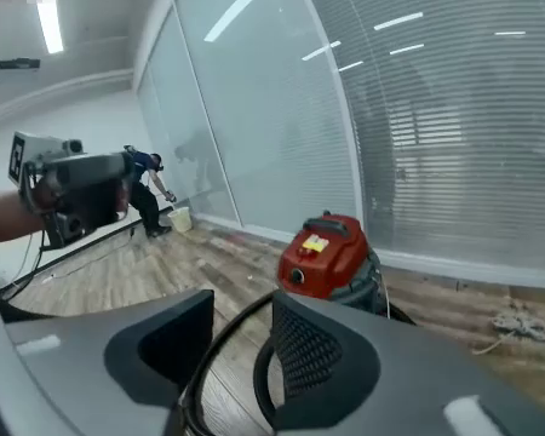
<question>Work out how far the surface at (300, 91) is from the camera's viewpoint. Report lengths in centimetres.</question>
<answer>78.5 cm</answer>
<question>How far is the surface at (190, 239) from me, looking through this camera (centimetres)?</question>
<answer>181.0 cm</answer>
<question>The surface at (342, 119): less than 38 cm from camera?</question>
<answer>No</answer>
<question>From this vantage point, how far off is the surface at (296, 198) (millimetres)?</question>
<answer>1142 mm</answer>
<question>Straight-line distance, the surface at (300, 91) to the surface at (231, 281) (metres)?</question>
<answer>1.142 m</answer>
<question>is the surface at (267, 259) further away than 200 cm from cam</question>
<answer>No</answer>
